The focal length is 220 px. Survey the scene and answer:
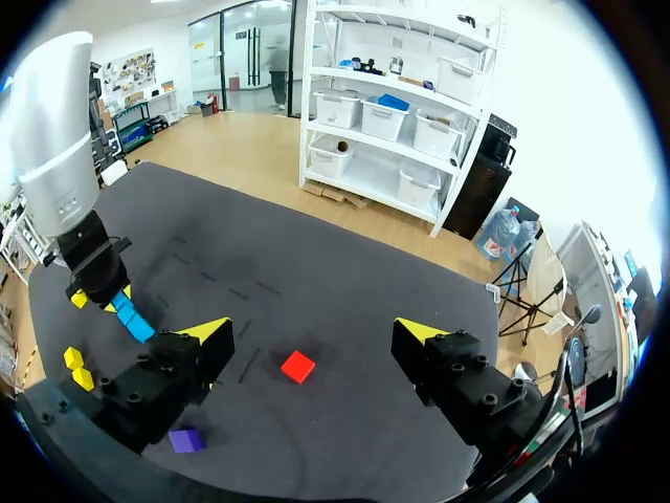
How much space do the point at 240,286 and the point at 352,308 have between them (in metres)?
0.18

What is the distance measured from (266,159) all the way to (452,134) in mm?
1683

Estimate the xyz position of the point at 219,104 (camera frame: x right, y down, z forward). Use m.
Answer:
(-1.844, -2.547, 3.128)

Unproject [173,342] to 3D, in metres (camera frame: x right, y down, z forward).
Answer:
(-0.057, 0.038, 0.065)

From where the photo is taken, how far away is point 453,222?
4.870 feet

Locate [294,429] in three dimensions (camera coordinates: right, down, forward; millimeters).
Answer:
(-32, 224, 197)

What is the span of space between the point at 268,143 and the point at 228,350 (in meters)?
2.60

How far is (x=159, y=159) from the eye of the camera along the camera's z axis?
207.0 centimetres

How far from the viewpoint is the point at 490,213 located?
1331 millimetres

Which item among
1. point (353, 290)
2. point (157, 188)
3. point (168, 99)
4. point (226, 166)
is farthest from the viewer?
point (168, 99)

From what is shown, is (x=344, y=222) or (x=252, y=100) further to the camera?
(x=252, y=100)

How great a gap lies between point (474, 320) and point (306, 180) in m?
1.65

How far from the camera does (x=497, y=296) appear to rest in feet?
1.12

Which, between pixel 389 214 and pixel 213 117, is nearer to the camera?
pixel 389 214

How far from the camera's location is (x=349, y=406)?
0.730ft

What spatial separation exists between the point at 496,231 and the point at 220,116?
406.5 cm

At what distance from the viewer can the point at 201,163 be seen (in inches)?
77.43

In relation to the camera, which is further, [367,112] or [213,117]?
[213,117]

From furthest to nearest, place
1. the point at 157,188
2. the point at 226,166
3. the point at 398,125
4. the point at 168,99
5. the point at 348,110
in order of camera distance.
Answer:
1. the point at 168,99
2. the point at 226,166
3. the point at 348,110
4. the point at 398,125
5. the point at 157,188

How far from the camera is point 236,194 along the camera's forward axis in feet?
1.59

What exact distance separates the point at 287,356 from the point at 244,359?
59mm

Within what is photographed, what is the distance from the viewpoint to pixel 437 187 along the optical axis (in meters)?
1.29

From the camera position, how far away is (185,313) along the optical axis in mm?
285
